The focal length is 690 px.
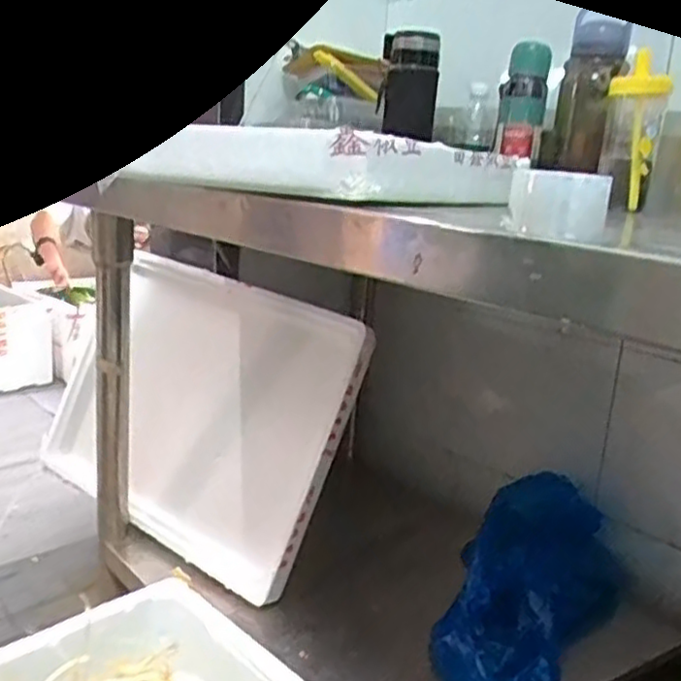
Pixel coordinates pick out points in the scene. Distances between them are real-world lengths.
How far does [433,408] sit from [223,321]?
0.470 meters

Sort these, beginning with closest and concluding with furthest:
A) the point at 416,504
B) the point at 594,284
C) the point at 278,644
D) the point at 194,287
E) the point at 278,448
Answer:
the point at 594,284 < the point at 278,644 < the point at 278,448 < the point at 194,287 < the point at 416,504

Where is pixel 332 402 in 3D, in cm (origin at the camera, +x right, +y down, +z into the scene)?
(-1.2, 8.9, 100.3)

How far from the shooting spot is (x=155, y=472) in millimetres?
1159

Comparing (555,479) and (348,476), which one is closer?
(555,479)

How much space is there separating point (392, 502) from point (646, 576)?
54.6 centimetres

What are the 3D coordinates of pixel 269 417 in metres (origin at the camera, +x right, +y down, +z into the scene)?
(-0.111, 0.120, 1.080)

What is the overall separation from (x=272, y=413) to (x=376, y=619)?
34.5cm

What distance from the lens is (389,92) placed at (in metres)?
1.025

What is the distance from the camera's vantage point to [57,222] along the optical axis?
7.812 feet

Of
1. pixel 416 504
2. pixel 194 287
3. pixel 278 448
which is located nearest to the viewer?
pixel 278 448

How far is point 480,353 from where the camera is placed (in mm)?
1257

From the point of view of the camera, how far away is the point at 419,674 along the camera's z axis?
0.917 m

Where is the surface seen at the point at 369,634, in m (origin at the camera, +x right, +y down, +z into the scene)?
(0.042, 0.428, 1.007)

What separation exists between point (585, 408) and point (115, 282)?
2.497ft

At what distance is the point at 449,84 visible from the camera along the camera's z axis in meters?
1.086

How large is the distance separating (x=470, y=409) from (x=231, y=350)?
1.561ft

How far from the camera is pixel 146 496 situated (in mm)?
1152

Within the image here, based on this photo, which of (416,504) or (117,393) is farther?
(416,504)

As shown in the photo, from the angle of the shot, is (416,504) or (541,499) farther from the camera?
(416,504)

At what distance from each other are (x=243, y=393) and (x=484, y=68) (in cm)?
62.2

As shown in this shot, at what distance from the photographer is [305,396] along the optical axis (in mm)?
1039

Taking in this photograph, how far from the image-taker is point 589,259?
408 mm
